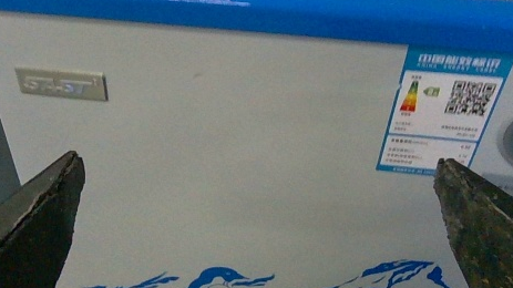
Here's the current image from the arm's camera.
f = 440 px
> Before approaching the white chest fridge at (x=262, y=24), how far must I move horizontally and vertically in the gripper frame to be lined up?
right by 1.9 centimeters / down by 4.3 centimeters
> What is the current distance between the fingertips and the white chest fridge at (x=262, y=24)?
approx. 19.3 centimeters
